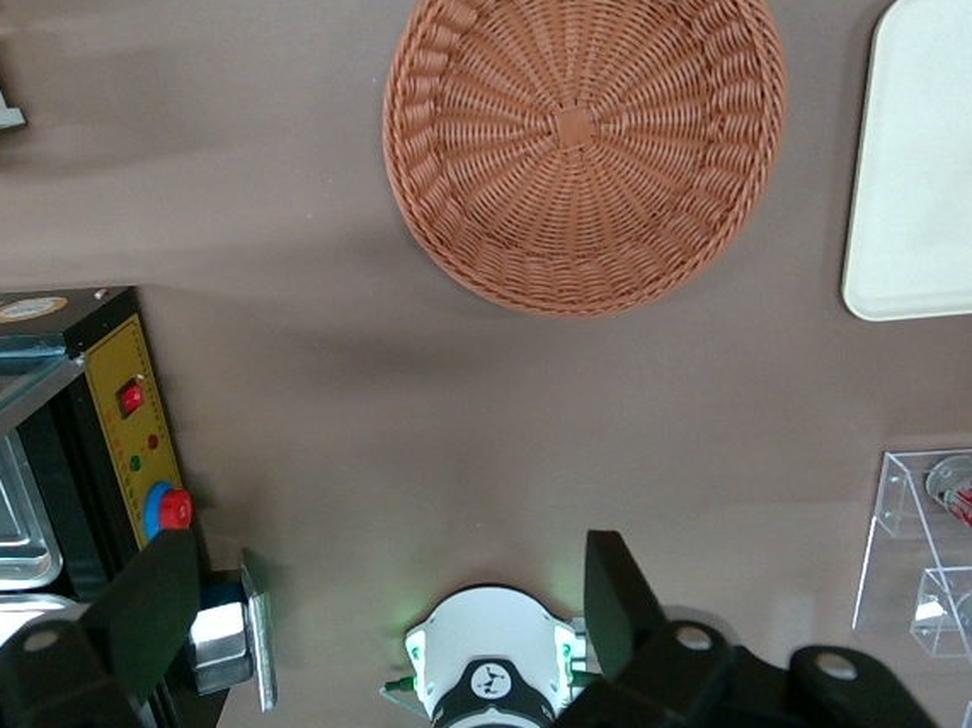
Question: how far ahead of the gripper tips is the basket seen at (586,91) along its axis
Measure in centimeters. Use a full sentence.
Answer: Depth-wise, along the approach, the basket seen at (586,91) lies in front of the fingers by 38.4 centimeters.

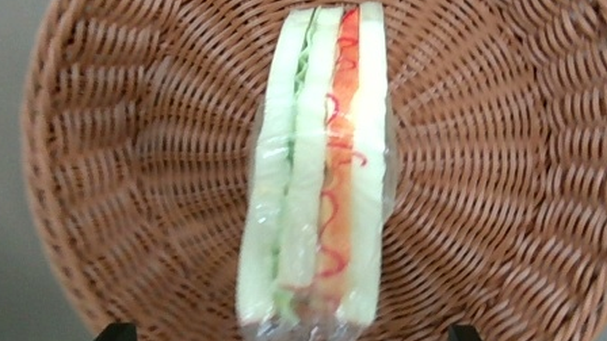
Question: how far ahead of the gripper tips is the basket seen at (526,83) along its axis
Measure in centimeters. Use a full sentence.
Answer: Depth-wise, along the approach, the basket seen at (526,83) lies in front of the fingers by 12.0 centimeters.

